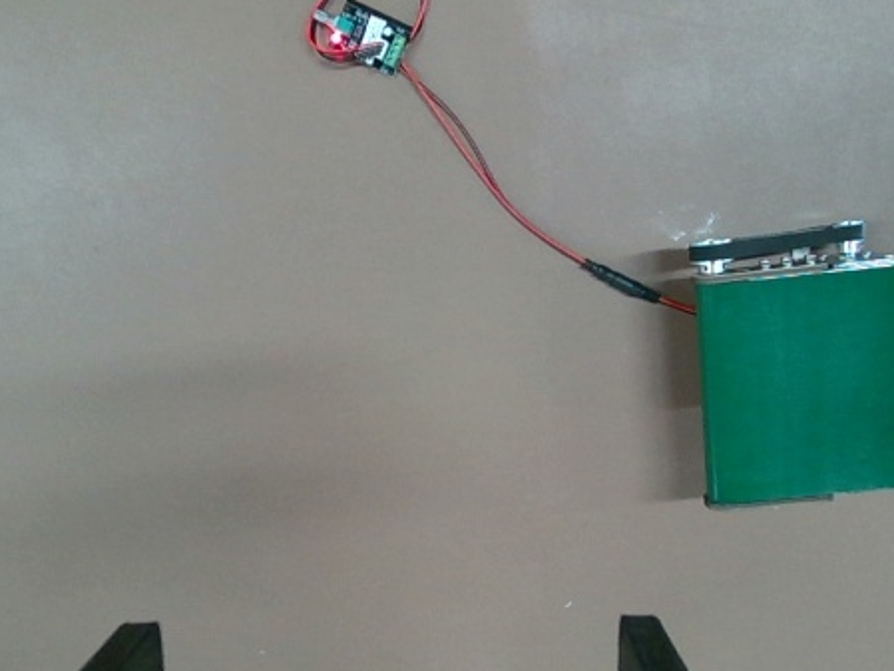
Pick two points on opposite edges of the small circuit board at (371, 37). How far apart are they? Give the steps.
Actual size ≈ 5.0 cm
Opposite edges: (336, 22), (403, 51)
Size in the image = sqrt((403 - 336)^2 + (51 - 22)^2) = 73 px
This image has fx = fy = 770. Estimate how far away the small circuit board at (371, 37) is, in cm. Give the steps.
Depth = focal length * actual size / size in the image = 770 * 5.0 / 73 = 52.7 cm
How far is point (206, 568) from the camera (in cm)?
61.3
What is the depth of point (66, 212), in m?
0.565
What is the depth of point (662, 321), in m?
0.563
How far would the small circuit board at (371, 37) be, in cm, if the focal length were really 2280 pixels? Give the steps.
Depth = focal length * actual size / size in the image = 2280 * 5.0 / 73 = 156.2 cm
